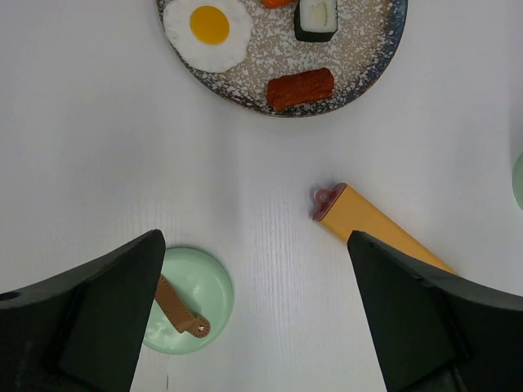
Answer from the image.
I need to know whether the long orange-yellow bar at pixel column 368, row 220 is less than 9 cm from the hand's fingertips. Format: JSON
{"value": false}
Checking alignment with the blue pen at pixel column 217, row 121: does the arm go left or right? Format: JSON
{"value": null}
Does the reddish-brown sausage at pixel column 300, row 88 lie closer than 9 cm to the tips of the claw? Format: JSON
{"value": false}
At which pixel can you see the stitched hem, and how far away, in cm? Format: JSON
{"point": null, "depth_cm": null}
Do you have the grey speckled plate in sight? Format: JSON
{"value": true}
